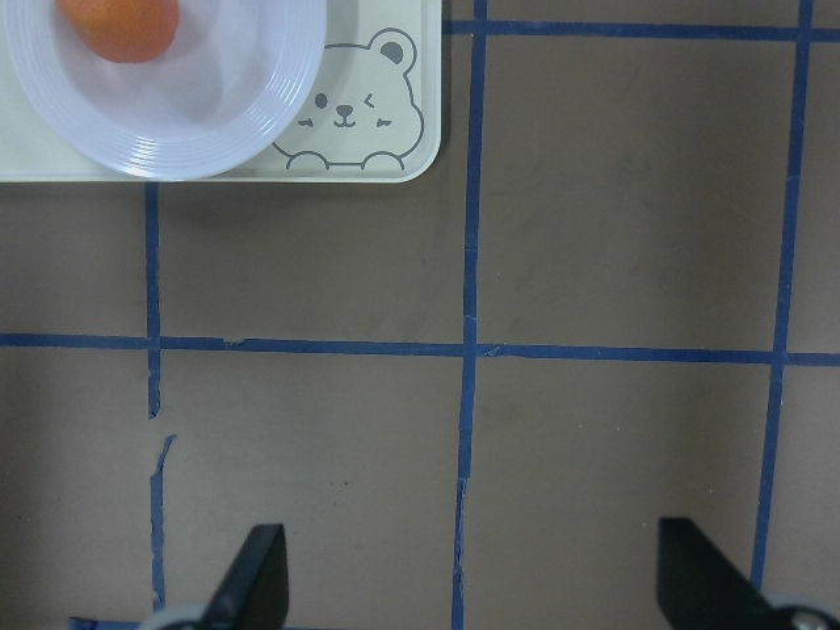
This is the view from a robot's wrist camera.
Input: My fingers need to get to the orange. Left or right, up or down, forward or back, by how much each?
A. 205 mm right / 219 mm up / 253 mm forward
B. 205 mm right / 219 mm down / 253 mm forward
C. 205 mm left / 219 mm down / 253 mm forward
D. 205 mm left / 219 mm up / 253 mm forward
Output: D
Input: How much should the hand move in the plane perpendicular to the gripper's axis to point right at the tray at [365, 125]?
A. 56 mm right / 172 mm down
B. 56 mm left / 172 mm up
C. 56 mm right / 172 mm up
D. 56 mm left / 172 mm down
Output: B
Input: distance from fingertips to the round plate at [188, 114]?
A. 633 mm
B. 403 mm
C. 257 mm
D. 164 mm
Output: B
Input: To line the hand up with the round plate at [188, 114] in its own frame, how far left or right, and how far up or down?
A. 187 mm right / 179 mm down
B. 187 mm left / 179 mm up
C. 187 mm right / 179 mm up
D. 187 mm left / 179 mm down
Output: B
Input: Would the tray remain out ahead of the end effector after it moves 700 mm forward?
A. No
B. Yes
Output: A
